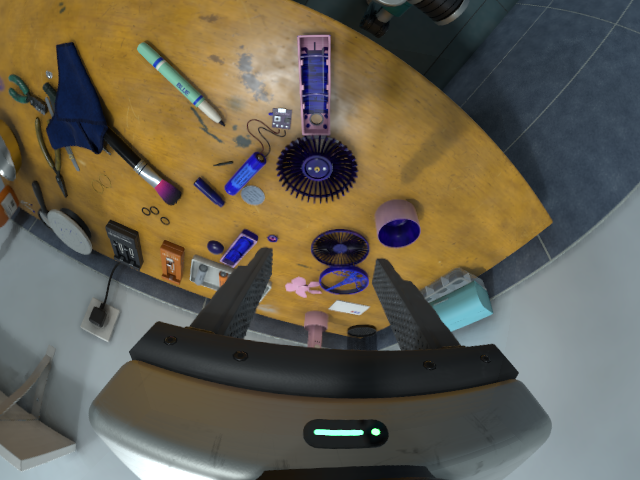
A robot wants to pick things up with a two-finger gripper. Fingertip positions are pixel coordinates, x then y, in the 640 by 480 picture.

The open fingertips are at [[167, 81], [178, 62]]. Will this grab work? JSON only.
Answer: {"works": true}

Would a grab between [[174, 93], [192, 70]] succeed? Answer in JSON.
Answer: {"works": true}

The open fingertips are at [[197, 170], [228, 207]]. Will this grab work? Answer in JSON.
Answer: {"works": true}

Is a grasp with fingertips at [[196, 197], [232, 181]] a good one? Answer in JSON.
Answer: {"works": false, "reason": "blocked"}

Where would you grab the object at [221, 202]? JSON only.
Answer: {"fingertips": [[191, 173], [229, 207]]}

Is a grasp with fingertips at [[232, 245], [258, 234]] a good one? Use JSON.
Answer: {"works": false, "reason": "finger_hits_object"}

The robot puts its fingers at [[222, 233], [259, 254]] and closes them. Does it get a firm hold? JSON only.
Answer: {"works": true}

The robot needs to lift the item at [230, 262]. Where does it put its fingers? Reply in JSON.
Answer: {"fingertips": [[224, 240], [251, 254]]}

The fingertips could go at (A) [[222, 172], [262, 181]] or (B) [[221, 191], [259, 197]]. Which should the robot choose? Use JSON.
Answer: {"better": "A", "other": "slips"}

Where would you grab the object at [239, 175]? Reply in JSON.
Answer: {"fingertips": [[234, 159], [261, 179]]}

